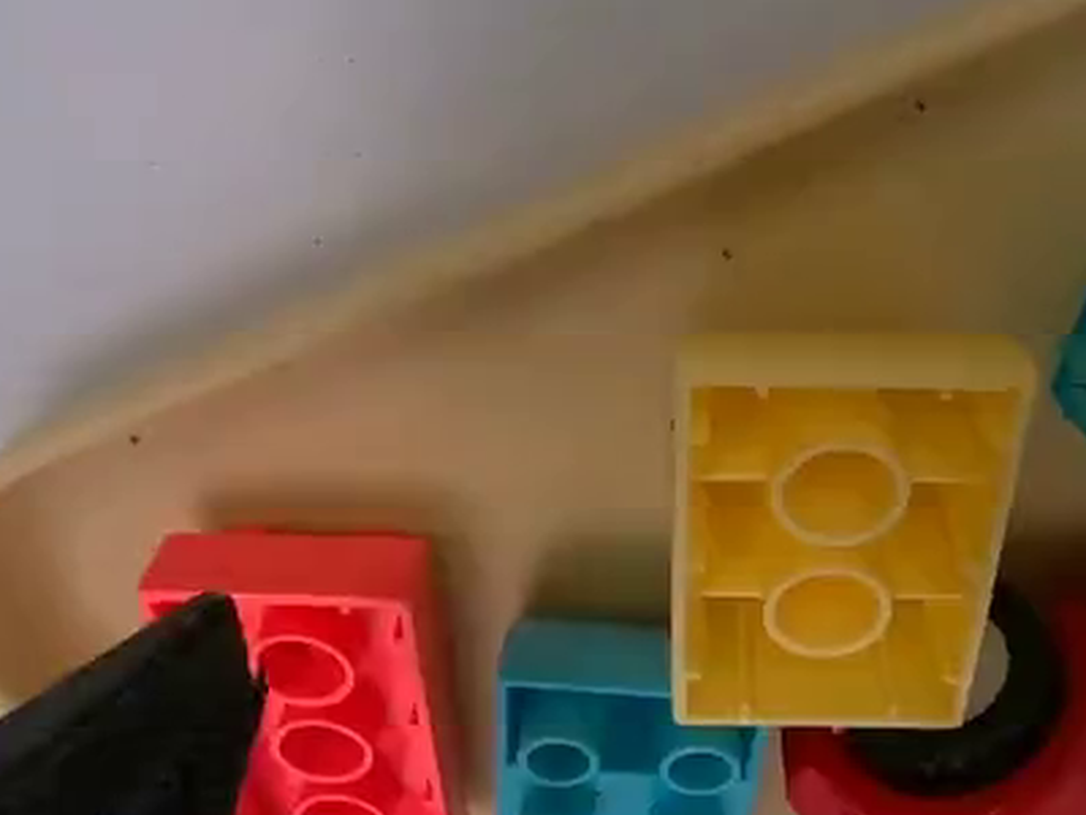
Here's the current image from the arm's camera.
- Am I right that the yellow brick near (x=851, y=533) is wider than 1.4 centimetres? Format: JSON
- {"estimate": true}
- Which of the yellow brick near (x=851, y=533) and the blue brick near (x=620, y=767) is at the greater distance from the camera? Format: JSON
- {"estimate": "blue brick"}
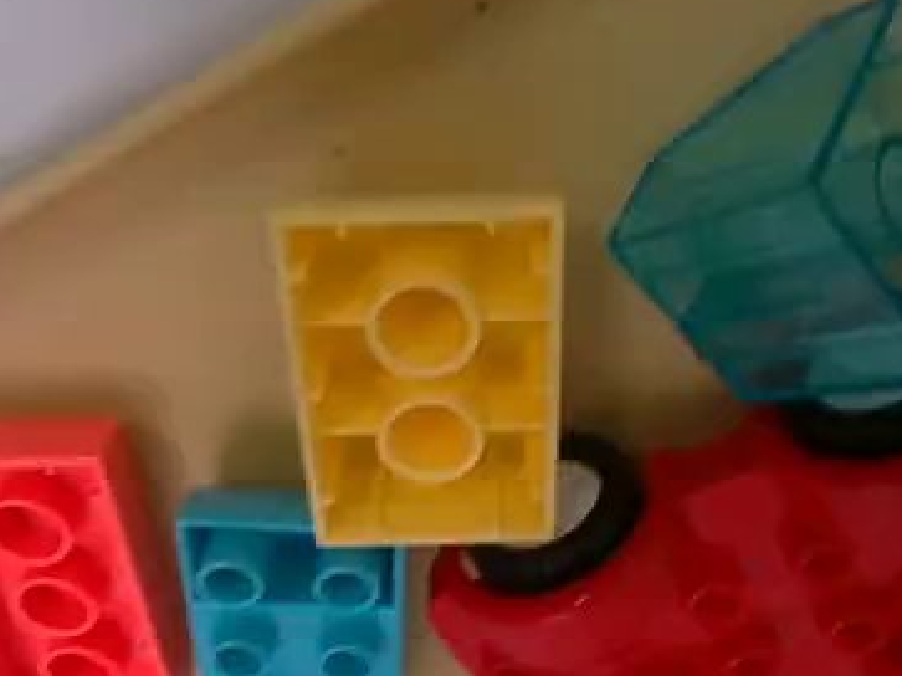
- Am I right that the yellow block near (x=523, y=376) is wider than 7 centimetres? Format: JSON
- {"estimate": false}
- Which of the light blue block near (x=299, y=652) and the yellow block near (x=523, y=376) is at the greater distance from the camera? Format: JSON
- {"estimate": "light blue block"}
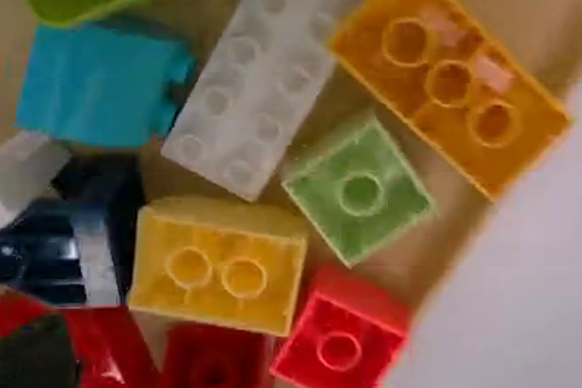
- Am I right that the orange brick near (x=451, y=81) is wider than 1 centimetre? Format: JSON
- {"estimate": true}
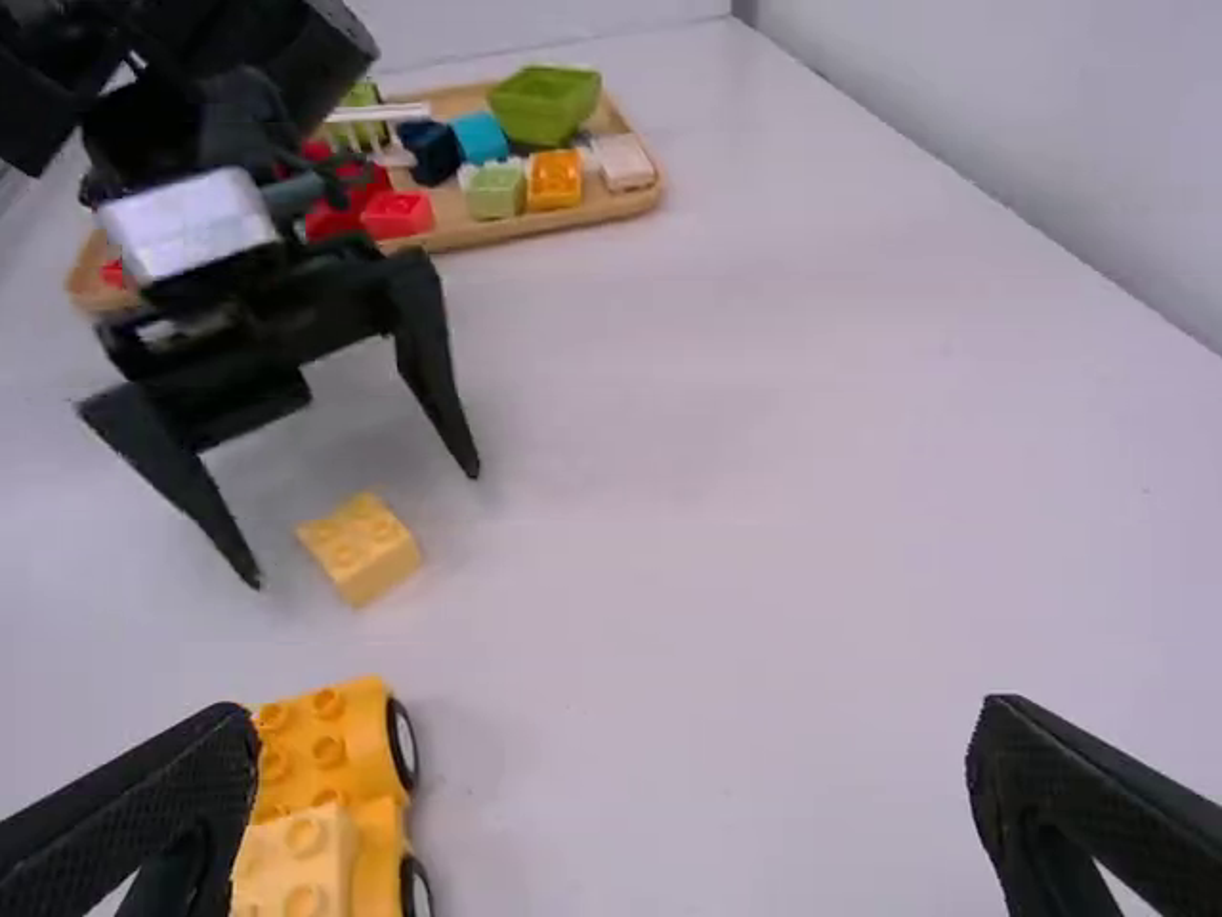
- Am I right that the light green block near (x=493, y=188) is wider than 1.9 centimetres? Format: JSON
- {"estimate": true}
